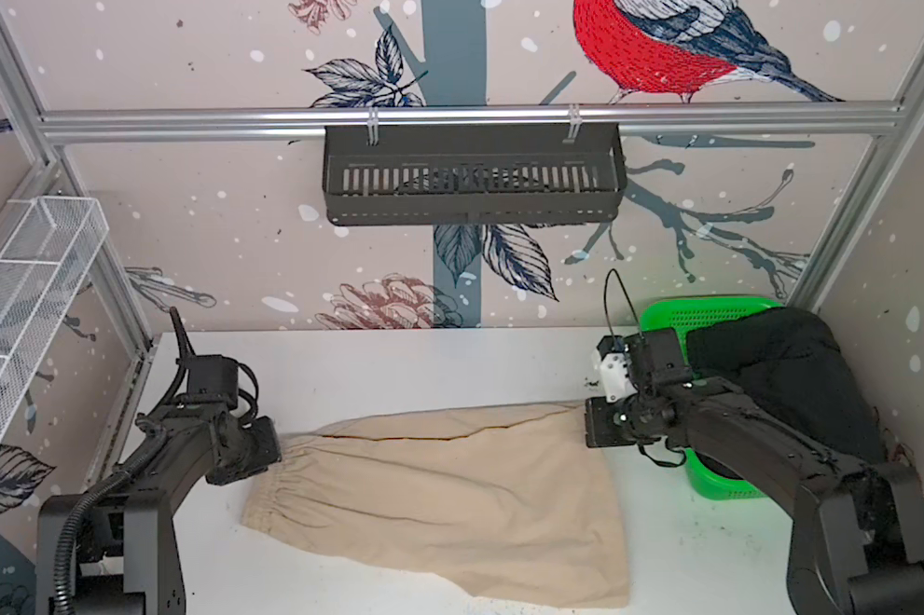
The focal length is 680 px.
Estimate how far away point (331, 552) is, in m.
0.95
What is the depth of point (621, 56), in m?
0.91
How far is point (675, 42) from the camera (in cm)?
89.6
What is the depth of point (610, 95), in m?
0.95
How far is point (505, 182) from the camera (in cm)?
106.4
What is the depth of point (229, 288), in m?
1.20
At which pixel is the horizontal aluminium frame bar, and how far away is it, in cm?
(346, 122), 93.7 cm
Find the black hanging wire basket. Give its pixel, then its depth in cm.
(403, 173), 95.3 cm
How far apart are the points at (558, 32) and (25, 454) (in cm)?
92.2
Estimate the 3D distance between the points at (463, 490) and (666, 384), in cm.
34.6
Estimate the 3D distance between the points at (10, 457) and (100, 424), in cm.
25.2
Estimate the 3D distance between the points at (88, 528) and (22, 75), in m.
0.68
